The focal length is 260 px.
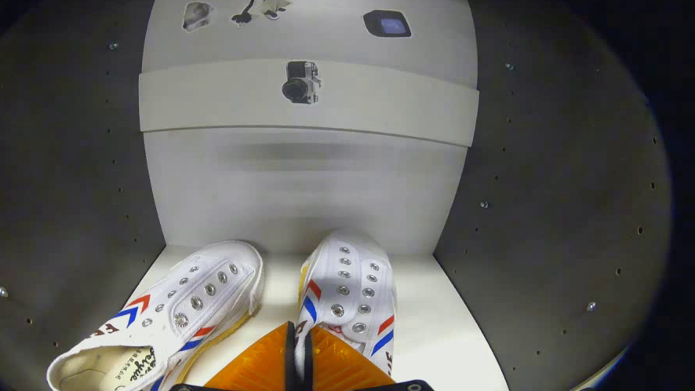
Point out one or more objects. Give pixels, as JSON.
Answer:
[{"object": "shoe cabinet", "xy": [50, 185]}]

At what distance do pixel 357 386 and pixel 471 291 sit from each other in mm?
188

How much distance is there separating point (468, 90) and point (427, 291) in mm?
235

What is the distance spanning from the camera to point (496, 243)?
19.7 centimetres

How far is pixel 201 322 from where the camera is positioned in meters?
0.122

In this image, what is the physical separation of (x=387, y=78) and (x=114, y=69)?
235 mm

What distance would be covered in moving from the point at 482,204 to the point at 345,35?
0.211 m

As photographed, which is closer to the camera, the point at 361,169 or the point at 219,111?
the point at 219,111

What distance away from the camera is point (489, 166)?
21.3 cm

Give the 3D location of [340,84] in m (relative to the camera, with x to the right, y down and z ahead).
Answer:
(-0.002, -0.108, 0.200)

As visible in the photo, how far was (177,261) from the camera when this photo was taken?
0.223m

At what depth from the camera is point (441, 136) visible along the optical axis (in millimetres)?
231

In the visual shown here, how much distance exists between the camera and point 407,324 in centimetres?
19.7

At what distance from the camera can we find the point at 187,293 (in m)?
0.134

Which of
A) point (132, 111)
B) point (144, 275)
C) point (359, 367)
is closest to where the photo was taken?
point (359, 367)

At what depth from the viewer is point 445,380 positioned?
0.138 m

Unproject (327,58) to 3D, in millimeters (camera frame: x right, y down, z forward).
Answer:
(-11, -135, 191)

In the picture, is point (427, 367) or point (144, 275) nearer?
point (427, 367)
